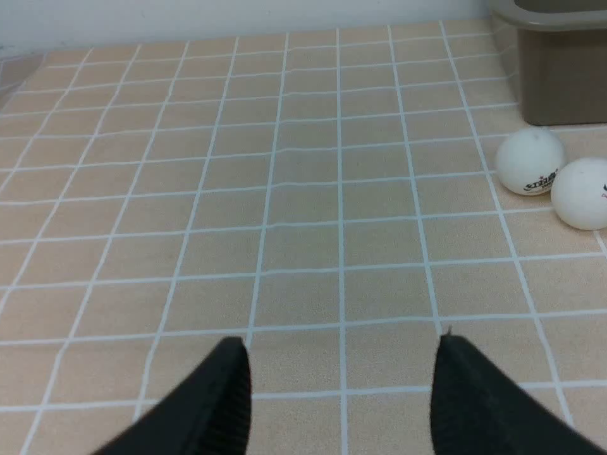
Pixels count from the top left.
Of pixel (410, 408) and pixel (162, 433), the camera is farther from pixel (410, 408).
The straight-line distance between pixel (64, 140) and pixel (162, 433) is 41.9 cm.
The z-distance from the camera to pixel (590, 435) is 23.2 cm.
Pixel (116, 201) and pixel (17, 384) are 14.0 cm apart.
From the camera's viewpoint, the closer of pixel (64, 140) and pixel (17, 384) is pixel (17, 384).
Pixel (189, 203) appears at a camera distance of 37.9 cm.
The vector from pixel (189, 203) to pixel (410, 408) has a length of 20.1 cm.
